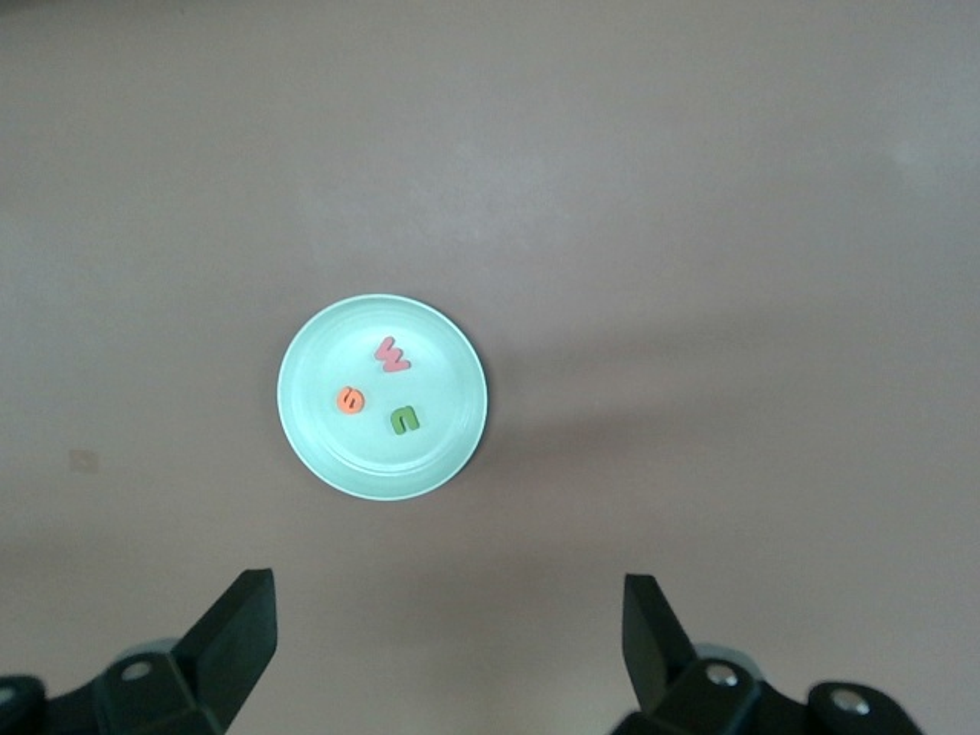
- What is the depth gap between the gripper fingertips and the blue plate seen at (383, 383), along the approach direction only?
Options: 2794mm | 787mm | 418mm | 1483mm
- 418mm
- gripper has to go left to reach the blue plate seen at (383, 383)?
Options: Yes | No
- Yes
